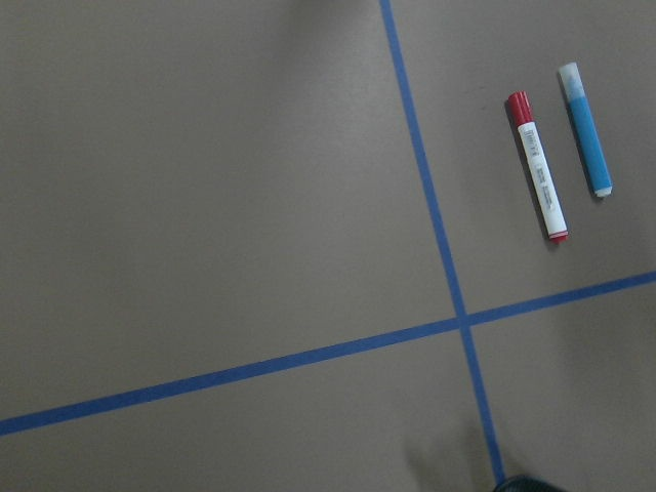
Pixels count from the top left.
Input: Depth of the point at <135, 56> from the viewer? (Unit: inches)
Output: Close to 15.0 inches.
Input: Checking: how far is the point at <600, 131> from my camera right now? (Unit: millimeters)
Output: That's 476 millimeters.
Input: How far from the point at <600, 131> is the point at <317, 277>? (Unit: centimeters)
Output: Close to 32.7 centimeters.
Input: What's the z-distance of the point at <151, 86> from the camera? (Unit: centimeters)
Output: The depth is 38.0 centimeters.
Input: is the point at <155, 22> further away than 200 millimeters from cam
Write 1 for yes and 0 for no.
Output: 1
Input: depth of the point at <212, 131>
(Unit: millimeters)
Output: Estimated at 386 millimeters.
